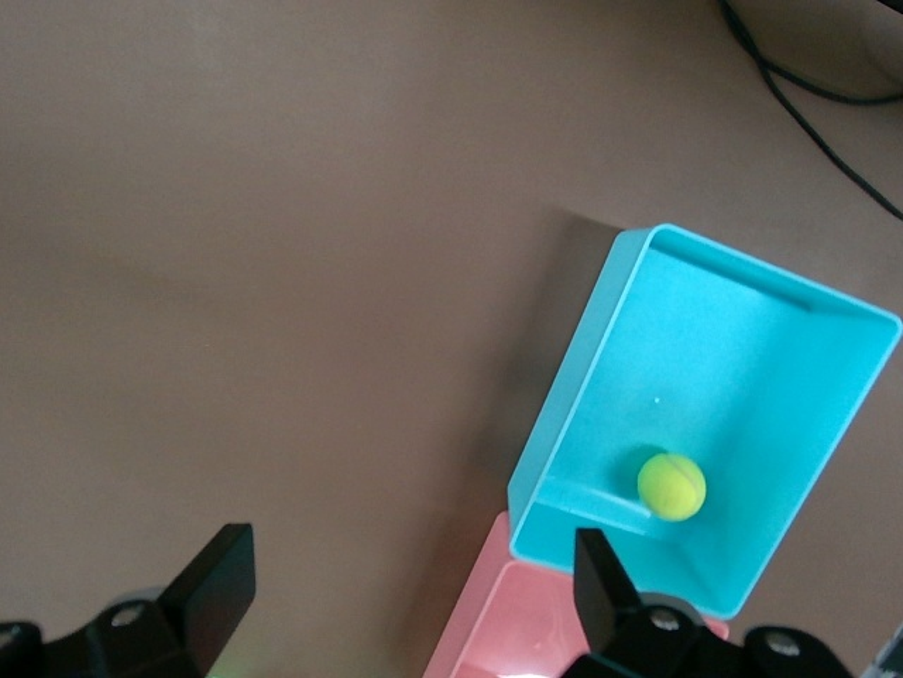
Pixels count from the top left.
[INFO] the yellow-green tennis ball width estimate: 63 millimetres.
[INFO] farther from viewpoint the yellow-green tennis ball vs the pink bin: The pink bin.
